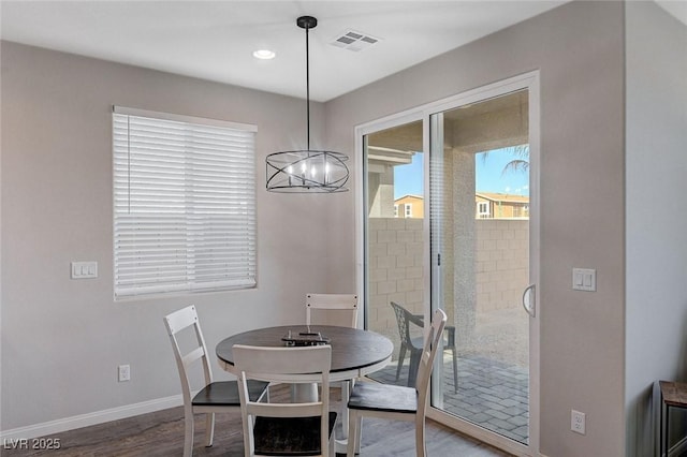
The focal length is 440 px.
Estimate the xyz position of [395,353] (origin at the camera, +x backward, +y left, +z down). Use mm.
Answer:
(-3715, -436, 1047)

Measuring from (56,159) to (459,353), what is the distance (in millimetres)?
3182

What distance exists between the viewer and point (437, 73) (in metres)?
3.27

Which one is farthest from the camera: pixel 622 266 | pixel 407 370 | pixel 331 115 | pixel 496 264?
pixel 331 115

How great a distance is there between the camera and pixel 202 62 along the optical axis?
337 centimetres

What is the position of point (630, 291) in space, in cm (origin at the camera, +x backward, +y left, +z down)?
(-229, -148, 32)

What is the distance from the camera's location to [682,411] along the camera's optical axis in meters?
2.70

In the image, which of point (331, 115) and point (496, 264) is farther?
point (331, 115)

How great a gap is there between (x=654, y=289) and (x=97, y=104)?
3852 mm

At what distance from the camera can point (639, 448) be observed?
236 centimetres

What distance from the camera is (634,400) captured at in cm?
233

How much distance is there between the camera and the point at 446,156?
332cm

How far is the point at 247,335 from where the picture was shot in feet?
9.39

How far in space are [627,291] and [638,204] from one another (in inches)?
18.5

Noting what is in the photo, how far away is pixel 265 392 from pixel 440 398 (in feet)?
4.59

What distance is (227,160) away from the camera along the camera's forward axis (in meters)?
3.91

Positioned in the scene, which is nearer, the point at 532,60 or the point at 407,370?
the point at 532,60

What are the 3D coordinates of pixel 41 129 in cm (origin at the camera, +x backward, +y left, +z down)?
(-307, 209, -69)

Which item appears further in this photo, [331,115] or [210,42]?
[331,115]

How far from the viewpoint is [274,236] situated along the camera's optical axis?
4.13 m

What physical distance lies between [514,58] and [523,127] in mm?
425

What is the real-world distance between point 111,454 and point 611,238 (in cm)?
323

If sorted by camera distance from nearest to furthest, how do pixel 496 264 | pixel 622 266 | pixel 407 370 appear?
pixel 622 266 → pixel 496 264 → pixel 407 370
